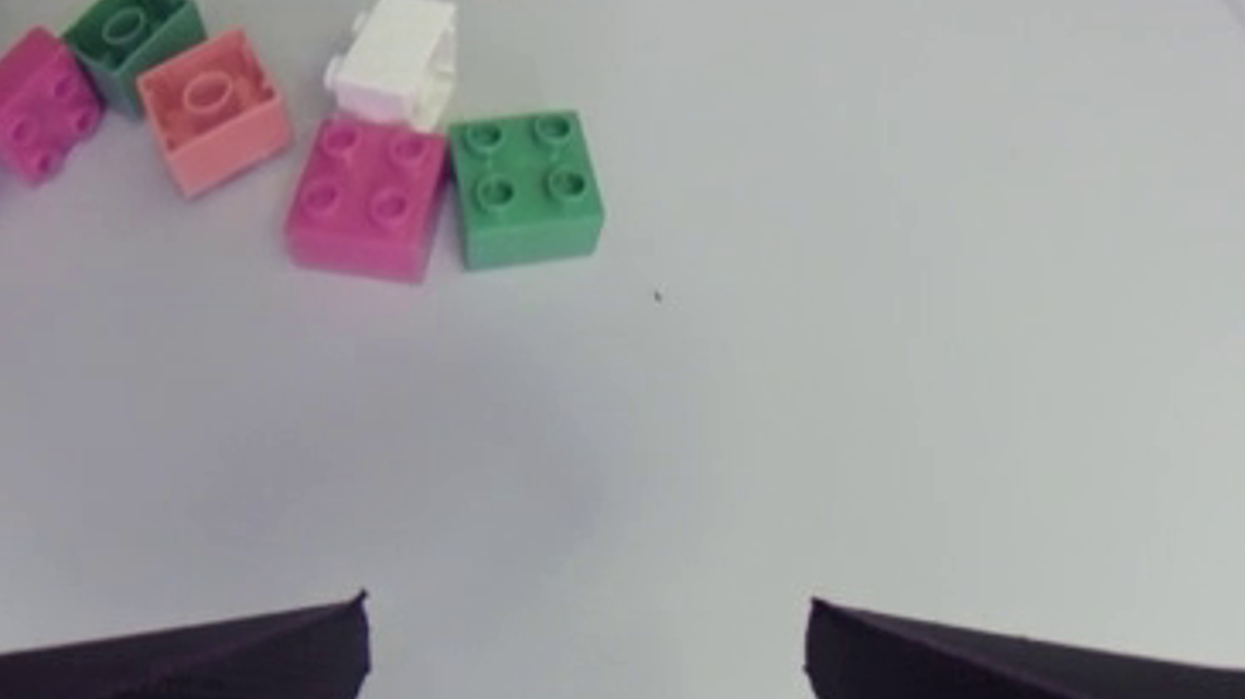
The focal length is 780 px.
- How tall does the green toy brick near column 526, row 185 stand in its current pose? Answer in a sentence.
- It's 2.3 cm tall.
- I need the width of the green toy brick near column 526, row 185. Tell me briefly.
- Approximately 3.0 cm.
